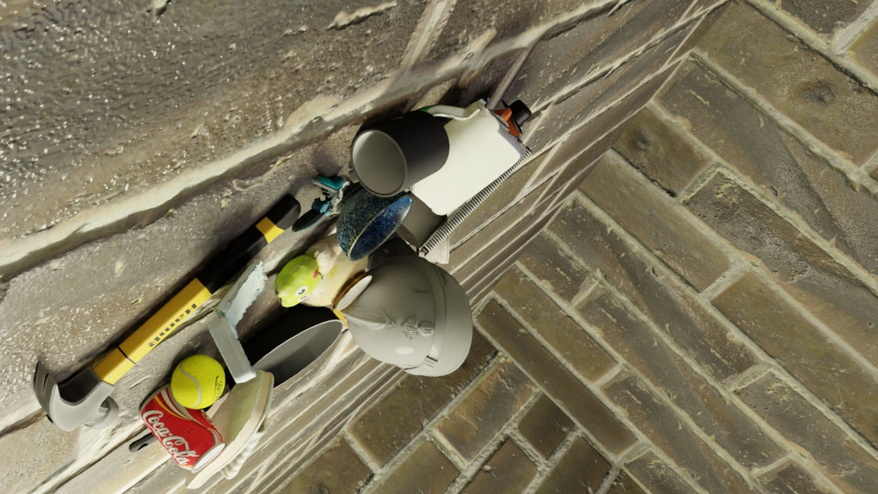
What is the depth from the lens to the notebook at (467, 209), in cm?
107.2
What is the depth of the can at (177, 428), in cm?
90.7
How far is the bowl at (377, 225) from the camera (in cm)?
91.3
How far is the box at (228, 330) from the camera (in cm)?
79.4
